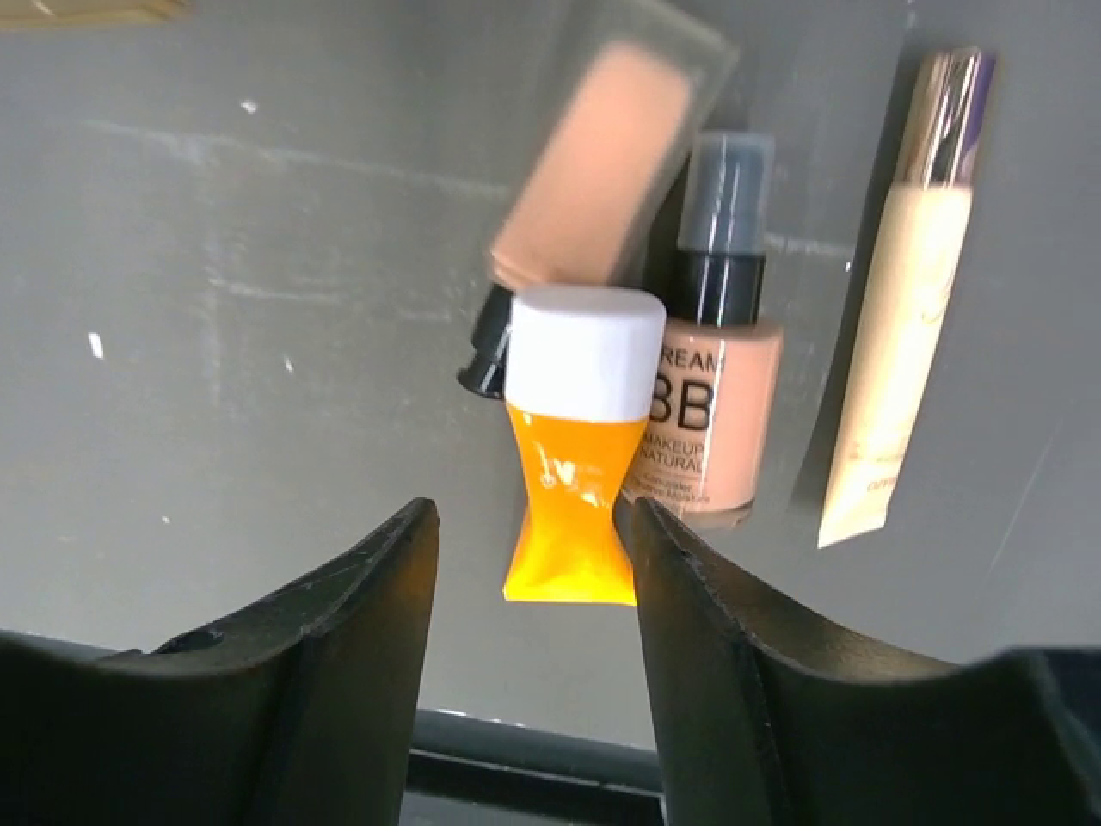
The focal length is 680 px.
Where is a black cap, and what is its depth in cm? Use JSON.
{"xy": [484, 377], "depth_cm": 17.8}
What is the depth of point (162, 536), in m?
0.230
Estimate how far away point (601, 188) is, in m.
0.152
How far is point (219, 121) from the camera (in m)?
0.182
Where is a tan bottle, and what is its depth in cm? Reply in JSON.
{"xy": [697, 460], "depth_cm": 16.2}
